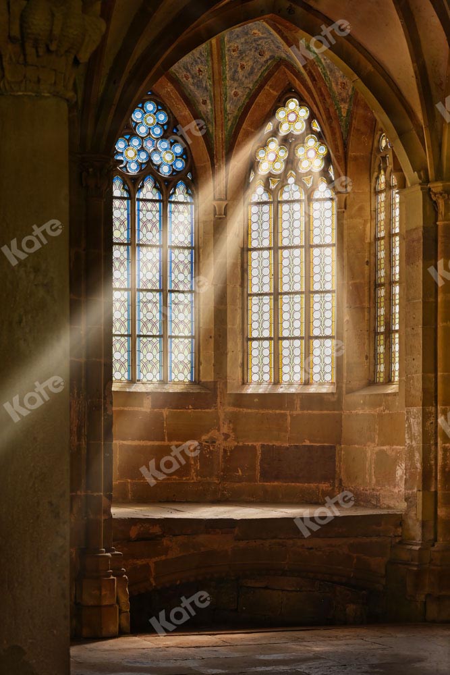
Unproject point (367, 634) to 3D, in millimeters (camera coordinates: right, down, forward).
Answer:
(1435, 2989, 11000)

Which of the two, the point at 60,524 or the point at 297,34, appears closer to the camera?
the point at 60,524

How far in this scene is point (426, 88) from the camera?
12227mm

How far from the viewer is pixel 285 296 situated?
15.6m

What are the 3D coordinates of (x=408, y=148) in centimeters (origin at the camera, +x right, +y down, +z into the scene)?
(212, -218, 1259)

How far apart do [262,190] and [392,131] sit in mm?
3495

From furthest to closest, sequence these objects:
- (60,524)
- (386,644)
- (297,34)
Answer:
(297,34) → (386,644) → (60,524)

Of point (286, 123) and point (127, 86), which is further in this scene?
point (286, 123)

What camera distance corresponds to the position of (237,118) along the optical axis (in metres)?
15.7

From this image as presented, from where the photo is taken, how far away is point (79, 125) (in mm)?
11375

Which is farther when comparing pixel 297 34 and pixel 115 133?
pixel 297 34

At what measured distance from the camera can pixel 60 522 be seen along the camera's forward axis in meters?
5.62

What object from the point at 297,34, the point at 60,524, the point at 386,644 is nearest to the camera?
the point at 60,524

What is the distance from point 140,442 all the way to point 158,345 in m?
1.43

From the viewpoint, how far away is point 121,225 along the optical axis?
15.4 metres

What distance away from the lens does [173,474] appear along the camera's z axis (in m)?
14.9

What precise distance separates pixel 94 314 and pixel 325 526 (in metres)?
3.80

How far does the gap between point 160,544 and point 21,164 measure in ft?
23.9

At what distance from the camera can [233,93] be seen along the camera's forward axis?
1561 cm

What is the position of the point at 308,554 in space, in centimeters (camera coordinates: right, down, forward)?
(99, 256, 1290)

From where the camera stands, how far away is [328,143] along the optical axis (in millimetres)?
15203

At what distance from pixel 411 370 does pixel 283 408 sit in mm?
2958

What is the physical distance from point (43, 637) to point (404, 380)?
8289mm
